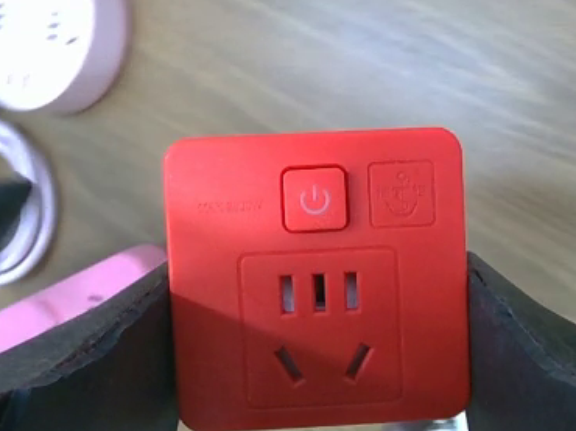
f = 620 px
- For a two-finger grasp, how wide is the red square plug adapter located at (x=318, y=245)?
- approximately 5.8 centimeters
- Camera-to-red square plug adapter located at (x=318, y=245) range?
- approximately 12.0 centimeters
